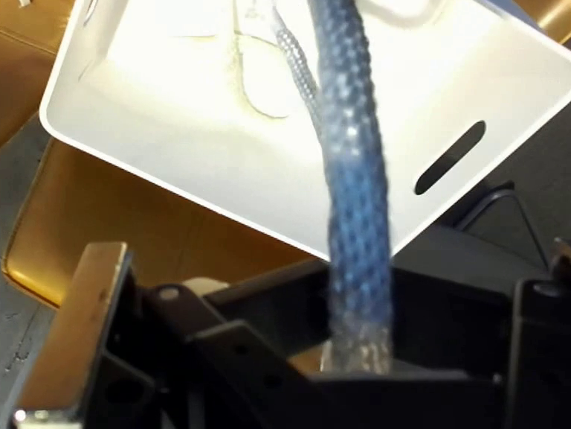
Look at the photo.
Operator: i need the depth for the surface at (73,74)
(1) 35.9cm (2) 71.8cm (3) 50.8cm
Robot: (3) 50.8cm
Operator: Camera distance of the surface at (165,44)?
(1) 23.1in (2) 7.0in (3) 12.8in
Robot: (1) 23.1in
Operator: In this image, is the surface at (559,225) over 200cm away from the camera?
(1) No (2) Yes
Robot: (1) No
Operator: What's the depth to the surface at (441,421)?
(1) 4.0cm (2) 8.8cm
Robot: (2) 8.8cm
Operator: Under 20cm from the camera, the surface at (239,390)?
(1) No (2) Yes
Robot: (2) Yes
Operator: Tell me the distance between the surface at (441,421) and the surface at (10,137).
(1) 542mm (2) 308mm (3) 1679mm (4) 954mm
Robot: (1) 542mm
